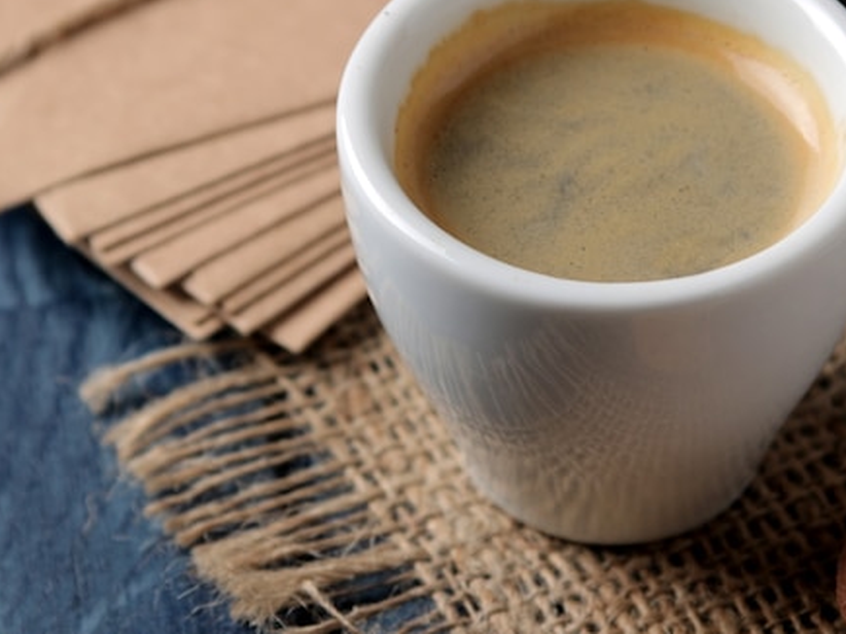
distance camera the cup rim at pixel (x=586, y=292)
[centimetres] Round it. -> 27
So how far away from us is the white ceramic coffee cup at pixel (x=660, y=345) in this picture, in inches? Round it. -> 11
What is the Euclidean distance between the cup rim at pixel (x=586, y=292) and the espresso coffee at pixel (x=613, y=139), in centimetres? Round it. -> 3
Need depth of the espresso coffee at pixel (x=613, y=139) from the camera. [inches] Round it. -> 12
